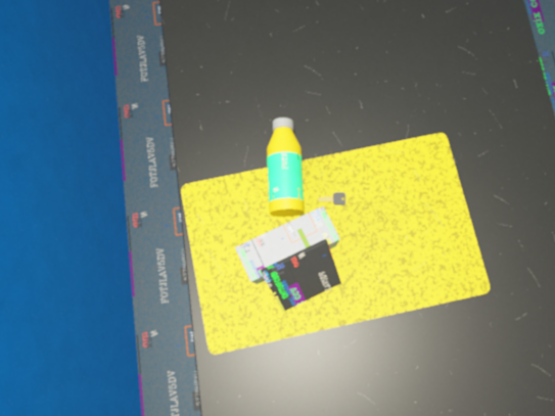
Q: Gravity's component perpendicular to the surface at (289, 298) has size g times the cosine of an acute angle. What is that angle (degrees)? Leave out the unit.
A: 55
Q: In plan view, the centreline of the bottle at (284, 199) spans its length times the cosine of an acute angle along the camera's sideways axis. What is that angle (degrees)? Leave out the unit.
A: 88
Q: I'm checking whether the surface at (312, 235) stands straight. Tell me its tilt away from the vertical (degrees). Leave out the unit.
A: 90
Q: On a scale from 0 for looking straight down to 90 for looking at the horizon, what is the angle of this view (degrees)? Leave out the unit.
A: 15
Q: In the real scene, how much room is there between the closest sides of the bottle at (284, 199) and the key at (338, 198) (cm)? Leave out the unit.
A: 2.7
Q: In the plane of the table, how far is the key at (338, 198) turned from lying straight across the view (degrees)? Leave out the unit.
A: 0
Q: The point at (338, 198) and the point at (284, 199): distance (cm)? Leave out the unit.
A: 9.2
